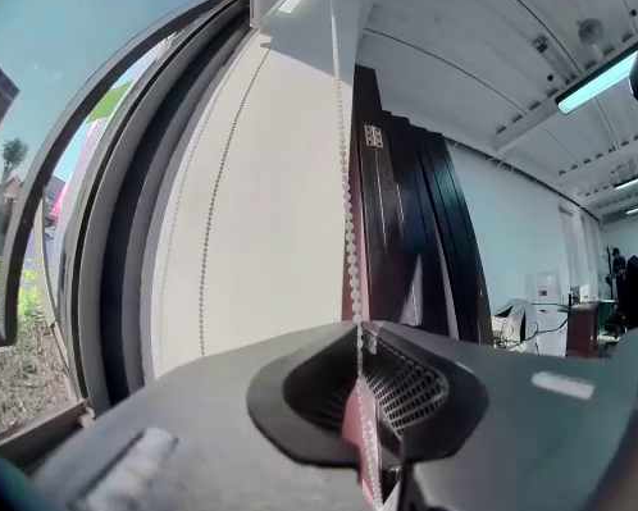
distance camera to the spot at pixel 273,250: 237 millimetres
depth excess of the spot at pixel 458,127 over the spot at pixel 395,159: 970 millimetres
further back: the spot at pixel 425,360 or the spot at pixel 437,63: the spot at pixel 437,63
the spot at pixel 360,77 distance to camera: 331 millimetres
the spot at pixel 487,121 depth: 1213 millimetres
3D dist the spot at pixel 360,77 to the spot at pixel 273,250: 440 millimetres
